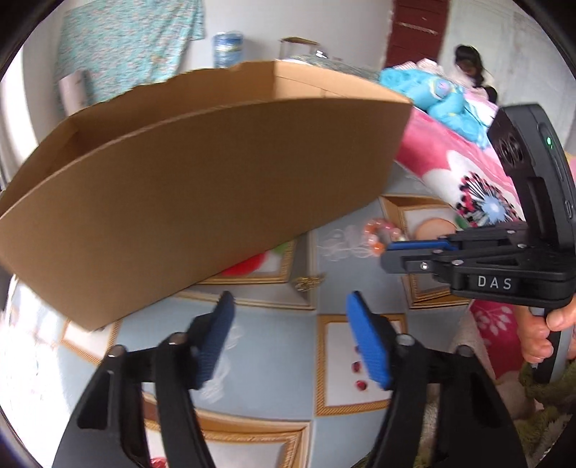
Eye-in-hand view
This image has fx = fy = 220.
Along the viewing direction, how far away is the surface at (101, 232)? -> 7.4 cm
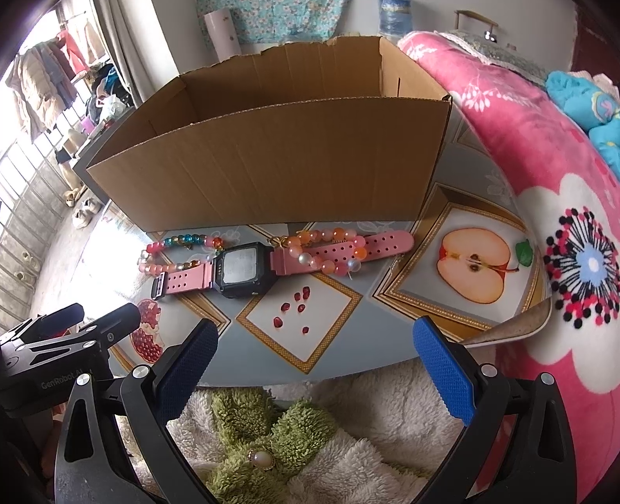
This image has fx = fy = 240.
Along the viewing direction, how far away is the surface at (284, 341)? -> 16.4 cm
